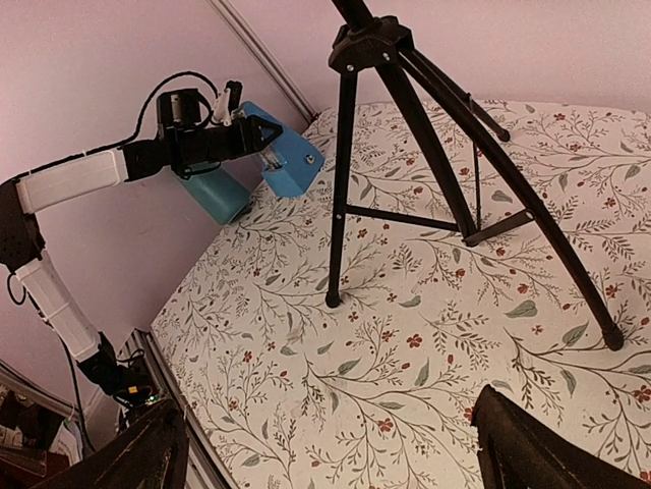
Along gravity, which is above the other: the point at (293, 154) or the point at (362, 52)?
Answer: point at (362, 52)
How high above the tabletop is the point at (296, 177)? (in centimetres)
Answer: 3.9
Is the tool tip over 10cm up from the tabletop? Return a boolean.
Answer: true
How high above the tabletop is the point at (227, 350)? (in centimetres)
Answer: 0.0
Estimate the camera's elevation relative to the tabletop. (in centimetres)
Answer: 33.3
